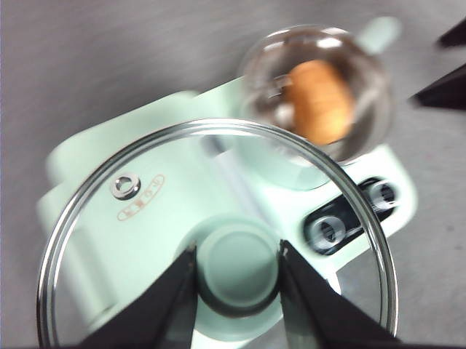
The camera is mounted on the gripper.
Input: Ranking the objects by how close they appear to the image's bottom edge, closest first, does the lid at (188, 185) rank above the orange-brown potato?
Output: Yes.
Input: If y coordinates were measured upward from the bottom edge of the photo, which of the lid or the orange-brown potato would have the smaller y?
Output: The lid.
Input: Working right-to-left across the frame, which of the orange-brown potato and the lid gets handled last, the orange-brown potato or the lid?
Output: The lid.
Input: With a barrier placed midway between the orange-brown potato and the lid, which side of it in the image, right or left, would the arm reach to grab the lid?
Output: Left.
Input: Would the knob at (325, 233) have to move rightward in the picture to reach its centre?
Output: No.
